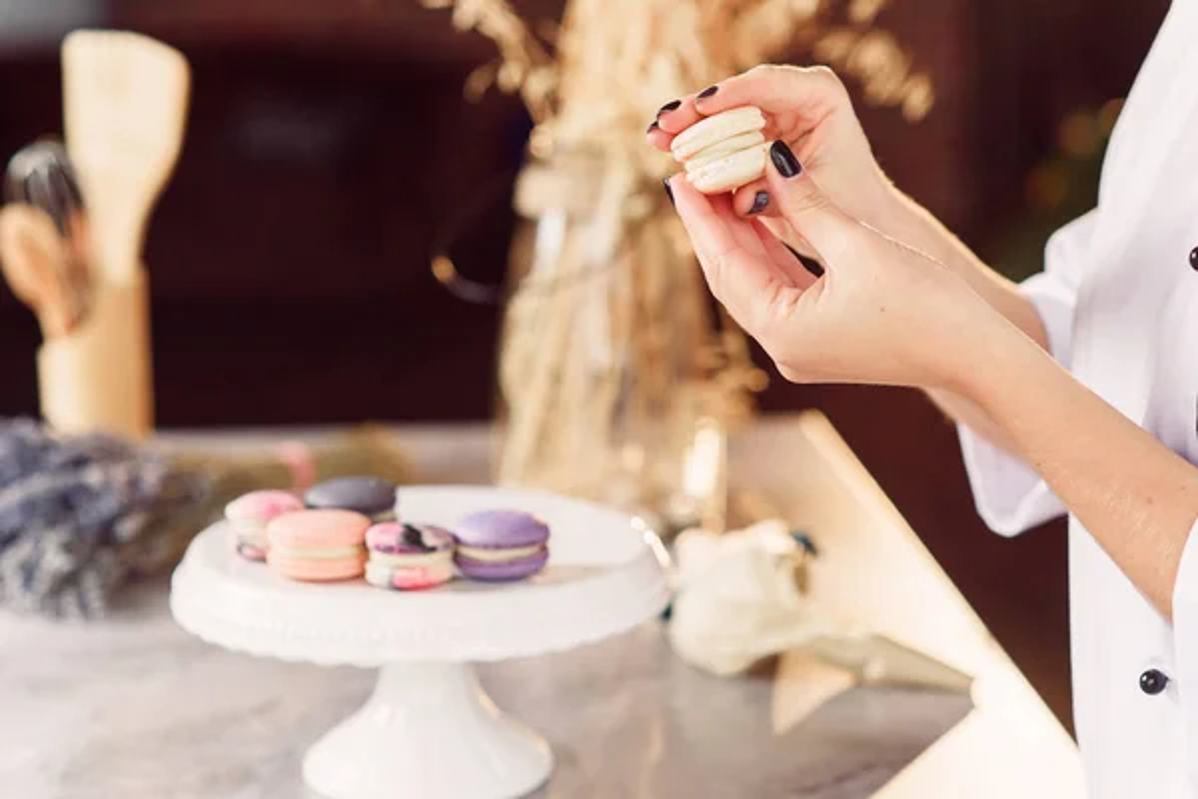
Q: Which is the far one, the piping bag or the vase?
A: The vase.
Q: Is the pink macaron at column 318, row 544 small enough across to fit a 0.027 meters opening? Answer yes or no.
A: No.
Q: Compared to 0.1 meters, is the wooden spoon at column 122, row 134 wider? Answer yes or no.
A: No.
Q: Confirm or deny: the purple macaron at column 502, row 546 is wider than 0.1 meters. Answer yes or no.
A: No.
